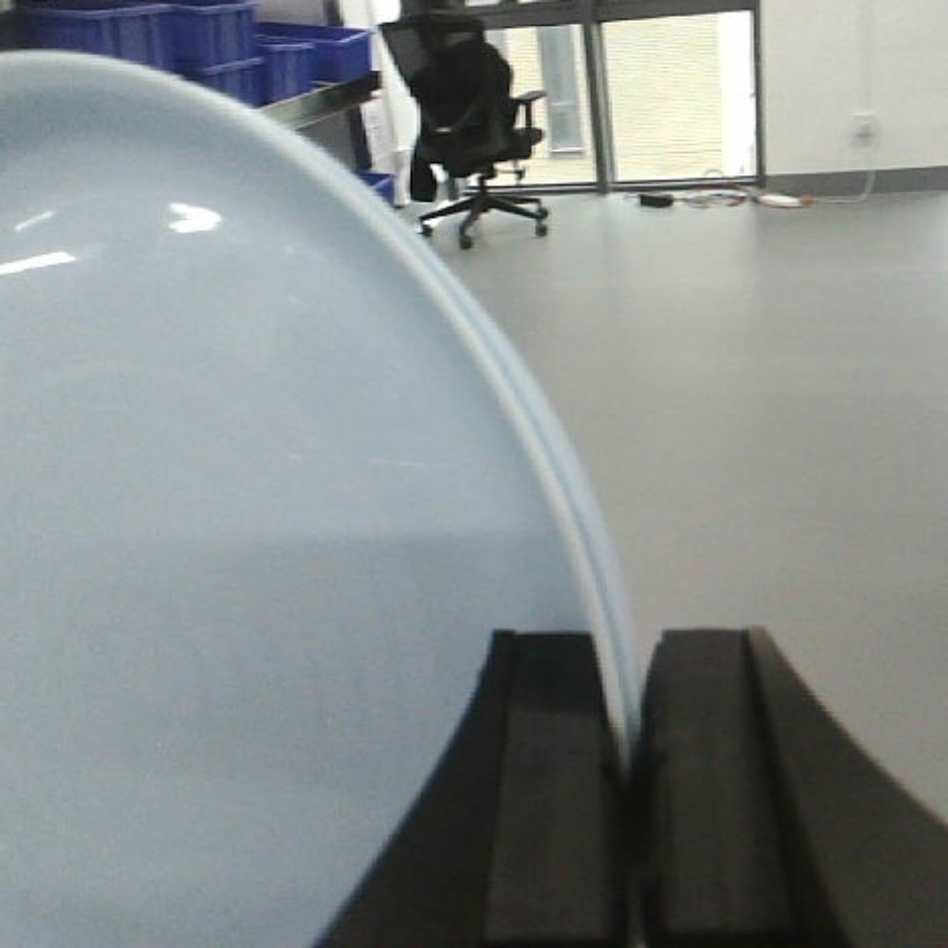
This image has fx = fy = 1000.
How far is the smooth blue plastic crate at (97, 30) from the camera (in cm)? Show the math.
Actual span: about 35.2 cm
Opposite edges: (23, 24), (168, 37)
Span in pixels = sqrt((168 - 23)^2 + (37 - 24)^2) = 146 px
Depth = focal length * actual span / span in pixels = 1000 * 35.2 / 146 = 241.1 cm
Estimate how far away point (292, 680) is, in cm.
14.8
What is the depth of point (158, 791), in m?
0.16
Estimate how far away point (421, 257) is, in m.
0.13
